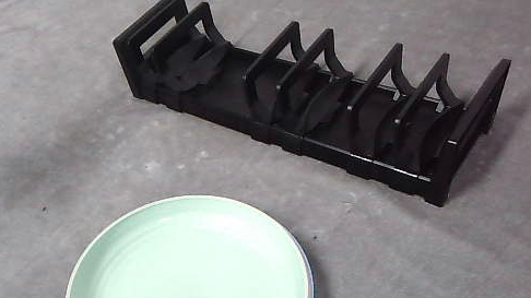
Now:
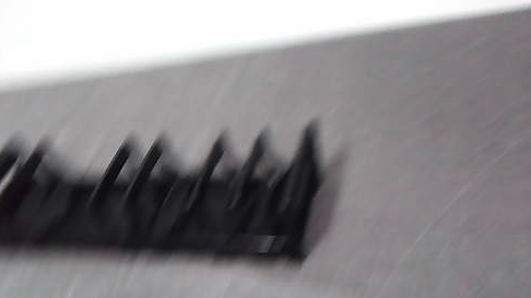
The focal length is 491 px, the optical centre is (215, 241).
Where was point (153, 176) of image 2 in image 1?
[316, 64]
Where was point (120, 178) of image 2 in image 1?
[282, 55]
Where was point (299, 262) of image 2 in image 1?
[439, 203]
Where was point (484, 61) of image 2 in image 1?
out of view
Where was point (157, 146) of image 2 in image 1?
[332, 35]
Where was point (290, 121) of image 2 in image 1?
[478, 48]
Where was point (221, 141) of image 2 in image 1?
[403, 49]
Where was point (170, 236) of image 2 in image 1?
[314, 134]
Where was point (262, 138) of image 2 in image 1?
[451, 59]
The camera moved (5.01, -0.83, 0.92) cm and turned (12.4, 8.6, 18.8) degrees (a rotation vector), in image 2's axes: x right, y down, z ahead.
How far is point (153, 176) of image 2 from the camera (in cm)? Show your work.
Same point in image 1: (316, 64)
Lens distortion: small
Corrected for the turn = (316, 64) rotated by (-12.4, -8.6, -18.8) degrees = (197, 167)
Shift in x = 197 − 153 = 44 px
Pixels from centre = 197 − 215 = -18 px
Depth = (focal length × move right − pixels from centre × move ahead) / shift = (491 × 5.01 − (-18) × 0.92) / 44 = (2459.91 − (-16.56)) / 44 = 2476.47 / 44 = 56.3 cm
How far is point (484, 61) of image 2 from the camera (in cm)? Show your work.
Same point in image 1: out of view, so can't triangulate
Estimated depth ≈ 62.3 cm
